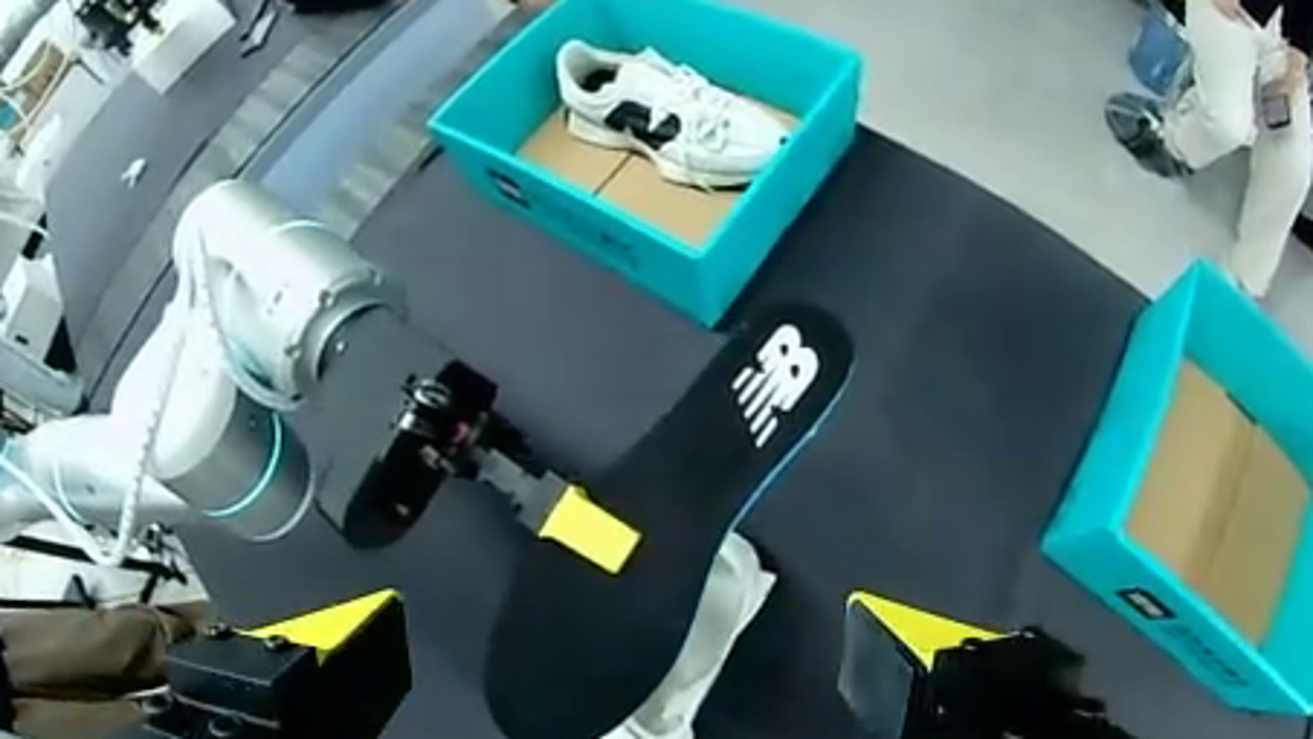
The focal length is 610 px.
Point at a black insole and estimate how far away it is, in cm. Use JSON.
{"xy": [586, 641], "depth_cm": 26.1}
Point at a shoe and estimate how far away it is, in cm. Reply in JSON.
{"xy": [650, 105], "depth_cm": 61.6}
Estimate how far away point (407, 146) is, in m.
0.81
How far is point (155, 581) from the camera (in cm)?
156.4
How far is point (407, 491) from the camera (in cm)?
29.9
